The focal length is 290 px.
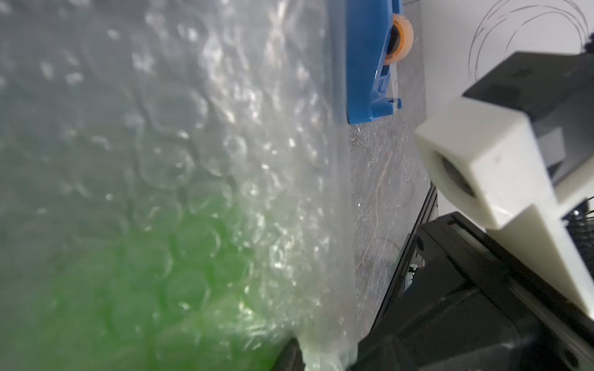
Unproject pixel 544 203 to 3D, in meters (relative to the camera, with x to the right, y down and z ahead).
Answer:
(0.070, 0.005, 0.074)

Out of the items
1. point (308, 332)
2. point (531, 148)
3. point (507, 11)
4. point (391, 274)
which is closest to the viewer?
point (531, 148)

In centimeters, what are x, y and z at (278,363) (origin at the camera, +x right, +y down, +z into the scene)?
(-0.4, 4.5, 8.1)

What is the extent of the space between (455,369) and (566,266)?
5.0 centimetres

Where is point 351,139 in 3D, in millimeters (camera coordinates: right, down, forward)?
(56, -43, 288)

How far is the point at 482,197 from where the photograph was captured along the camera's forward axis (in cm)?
7.3

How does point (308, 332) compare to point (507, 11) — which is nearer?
point (308, 332)

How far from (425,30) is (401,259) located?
42.9cm

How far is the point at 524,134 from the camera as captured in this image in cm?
6.8

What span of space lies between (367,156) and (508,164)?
0.841ft

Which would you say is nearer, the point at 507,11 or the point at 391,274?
the point at 391,274

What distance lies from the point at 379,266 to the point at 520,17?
1.637ft

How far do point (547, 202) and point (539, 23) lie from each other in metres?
0.601

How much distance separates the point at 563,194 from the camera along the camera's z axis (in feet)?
0.244

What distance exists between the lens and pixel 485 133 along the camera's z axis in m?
0.072

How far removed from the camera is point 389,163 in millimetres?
383

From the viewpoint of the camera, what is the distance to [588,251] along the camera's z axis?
0.086m

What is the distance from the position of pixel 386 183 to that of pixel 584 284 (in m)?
0.298

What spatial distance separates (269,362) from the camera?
91 millimetres

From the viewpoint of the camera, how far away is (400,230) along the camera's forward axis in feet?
1.475

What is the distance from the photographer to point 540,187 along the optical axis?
0.072 meters

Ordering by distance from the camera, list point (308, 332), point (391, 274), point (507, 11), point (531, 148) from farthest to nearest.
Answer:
point (507, 11) → point (391, 274) → point (308, 332) → point (531, 148)

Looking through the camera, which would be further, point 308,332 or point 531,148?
point 308,332
